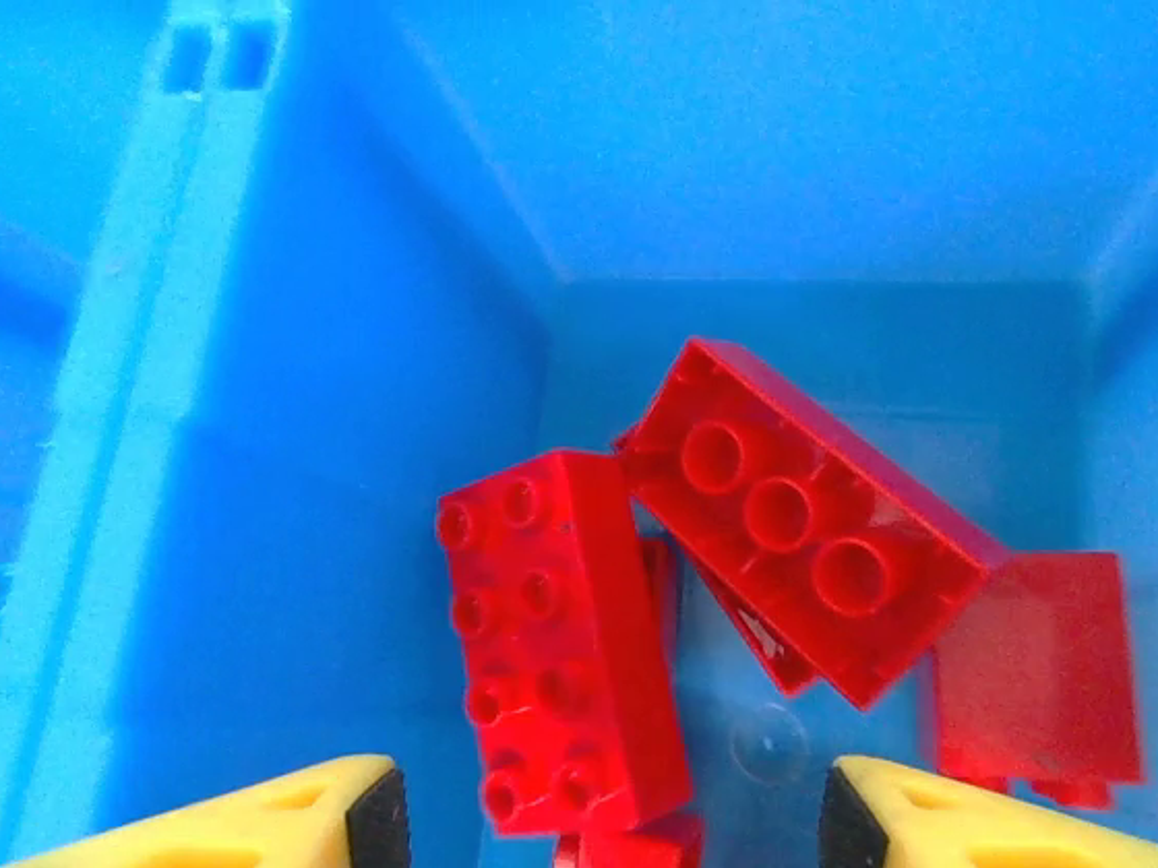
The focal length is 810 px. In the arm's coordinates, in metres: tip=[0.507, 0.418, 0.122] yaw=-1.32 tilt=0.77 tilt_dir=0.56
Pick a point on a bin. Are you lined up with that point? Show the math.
Bin: pixel (416, 242)
Spot straight below the gripper: (697, 765)
Offset right in the image ~ -0.042 m
Offset up in the image ~ 0.089 m
Image right, in the arm's axes = (cos(yaw), sin(yaw)) = (cos(-1.32), sin(-1.32)) = (0.248, -0.969)
Image up, in the arm's axes = (-sin(yaw), cos(yaw)) = (0.969, 0.248)
Move = offset right * image right + offset up * image up = -0.042 * (0.248, -0.969) + 0.089 * (0.969, 0.248) = (0.076, 0.063) m
Goal = tip + move = (0.507, 0.418) + (0.076, 0.063) = (0.583, 0.481) m
Distance to move = sqrt(0.076**2 + 0.063**2) = 0.099 m
Lined up (within 0.02 m)? 0.099 >= 0.02, so no
